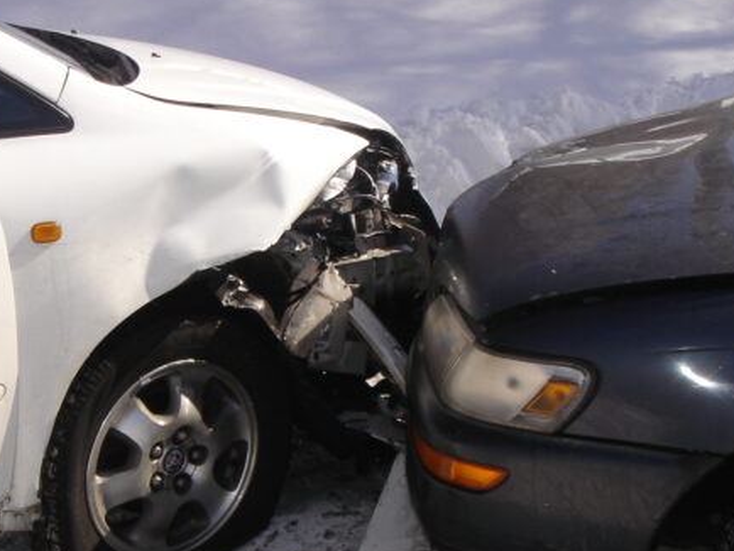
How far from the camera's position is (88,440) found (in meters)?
2.98

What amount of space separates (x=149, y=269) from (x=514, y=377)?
0.90 meters

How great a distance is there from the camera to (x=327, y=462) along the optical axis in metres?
3.89

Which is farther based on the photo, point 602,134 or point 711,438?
point 602,134

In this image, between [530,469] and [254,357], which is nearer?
[530,469]

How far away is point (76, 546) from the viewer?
9.94 feet

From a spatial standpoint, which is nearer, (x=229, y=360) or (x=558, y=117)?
(x=229, y=360)

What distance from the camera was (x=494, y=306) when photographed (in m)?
2.70

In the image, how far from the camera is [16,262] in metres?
2.71

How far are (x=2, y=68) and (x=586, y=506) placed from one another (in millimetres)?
1584

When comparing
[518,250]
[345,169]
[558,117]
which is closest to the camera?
[518,250]

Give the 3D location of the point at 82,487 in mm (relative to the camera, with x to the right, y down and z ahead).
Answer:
(-682, 508, 3002)

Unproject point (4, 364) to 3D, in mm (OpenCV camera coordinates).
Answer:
(-794, 193, 2745)

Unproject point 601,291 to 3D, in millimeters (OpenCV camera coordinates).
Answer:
(469, 33, 2600)

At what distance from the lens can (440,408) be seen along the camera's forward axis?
107 inches

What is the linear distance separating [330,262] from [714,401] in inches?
52.8

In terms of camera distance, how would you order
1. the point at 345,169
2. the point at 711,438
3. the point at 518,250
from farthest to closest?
the point at 345,169 → the point at 518,250 → the point at 711,438

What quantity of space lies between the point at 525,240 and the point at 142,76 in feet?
3.54

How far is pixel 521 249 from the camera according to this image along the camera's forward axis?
288cm

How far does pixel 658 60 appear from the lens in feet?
22.5

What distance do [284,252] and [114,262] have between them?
623mm

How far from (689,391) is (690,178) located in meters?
0.75

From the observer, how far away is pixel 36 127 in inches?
113
